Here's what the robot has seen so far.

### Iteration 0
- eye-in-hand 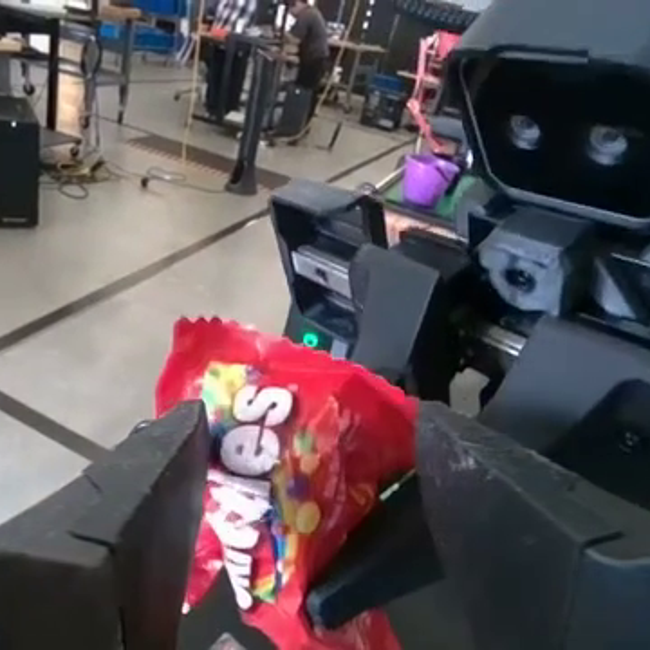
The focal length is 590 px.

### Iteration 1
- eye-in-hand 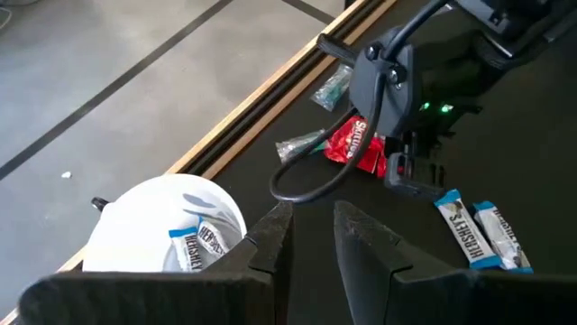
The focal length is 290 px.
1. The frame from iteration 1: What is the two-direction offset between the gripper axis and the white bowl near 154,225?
16.5 cm to the left and 12.1 cm down
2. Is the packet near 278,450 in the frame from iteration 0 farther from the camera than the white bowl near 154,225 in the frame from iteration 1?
No
